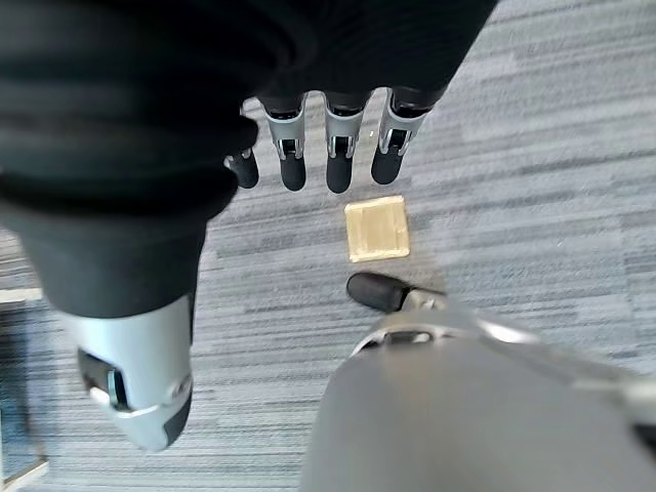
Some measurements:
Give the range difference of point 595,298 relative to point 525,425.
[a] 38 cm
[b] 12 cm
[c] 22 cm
a

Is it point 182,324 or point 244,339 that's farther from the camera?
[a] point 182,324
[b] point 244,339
b

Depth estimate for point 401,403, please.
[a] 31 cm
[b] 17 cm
b

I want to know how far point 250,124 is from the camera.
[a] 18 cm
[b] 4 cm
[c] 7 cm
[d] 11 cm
c

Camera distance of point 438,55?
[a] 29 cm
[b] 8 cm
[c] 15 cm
b

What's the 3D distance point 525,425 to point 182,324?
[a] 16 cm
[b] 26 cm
a

